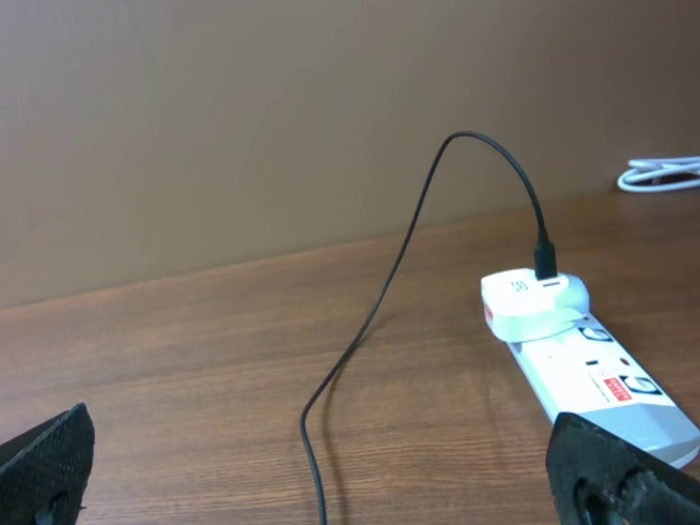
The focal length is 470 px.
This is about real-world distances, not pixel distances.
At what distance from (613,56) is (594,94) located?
0.137ft

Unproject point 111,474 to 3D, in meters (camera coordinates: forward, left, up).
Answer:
(0.342, 0.179, -0.159)

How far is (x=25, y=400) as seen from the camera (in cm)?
45.3

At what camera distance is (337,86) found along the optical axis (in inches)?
21.61

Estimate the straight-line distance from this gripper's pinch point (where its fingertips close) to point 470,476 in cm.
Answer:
22.9

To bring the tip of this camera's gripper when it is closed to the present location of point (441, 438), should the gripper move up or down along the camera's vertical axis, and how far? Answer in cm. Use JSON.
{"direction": "down", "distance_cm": 8.2}

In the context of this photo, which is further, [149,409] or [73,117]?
[73,117]

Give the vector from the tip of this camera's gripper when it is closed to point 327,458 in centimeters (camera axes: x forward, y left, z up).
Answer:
(22.5, 1.0, -9.8)

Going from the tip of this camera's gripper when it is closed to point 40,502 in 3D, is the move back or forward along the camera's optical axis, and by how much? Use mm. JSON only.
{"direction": "back", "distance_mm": 19}

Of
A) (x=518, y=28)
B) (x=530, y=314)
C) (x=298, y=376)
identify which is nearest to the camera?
(x=530, y=314)

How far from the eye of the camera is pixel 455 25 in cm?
52.4

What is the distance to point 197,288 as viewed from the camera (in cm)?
60.0

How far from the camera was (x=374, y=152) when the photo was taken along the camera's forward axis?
0.58 metres

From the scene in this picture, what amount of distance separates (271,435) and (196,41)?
17.02 inches

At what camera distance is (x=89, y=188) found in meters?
0.60

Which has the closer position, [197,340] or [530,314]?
[530,314]

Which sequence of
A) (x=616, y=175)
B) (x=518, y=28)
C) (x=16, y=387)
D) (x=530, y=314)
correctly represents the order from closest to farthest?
(x=530, y=314) → (x=16, y=387) → (x=518, y=28) → (x=616, y=175)

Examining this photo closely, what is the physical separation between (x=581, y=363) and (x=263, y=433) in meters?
0.23

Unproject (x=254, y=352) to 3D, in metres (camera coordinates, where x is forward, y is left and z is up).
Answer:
(0.448, 0.092, -0.086)

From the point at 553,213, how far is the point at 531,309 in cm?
28.1

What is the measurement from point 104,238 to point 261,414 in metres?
0.41

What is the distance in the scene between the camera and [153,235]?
0.63 metres

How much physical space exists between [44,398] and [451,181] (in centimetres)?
51.4

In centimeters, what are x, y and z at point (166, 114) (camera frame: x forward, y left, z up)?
(55.7, 22.2, 17.9)

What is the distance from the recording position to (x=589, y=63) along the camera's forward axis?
1.779ft

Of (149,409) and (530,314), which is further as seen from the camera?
(149,409)

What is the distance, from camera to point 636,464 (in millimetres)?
73
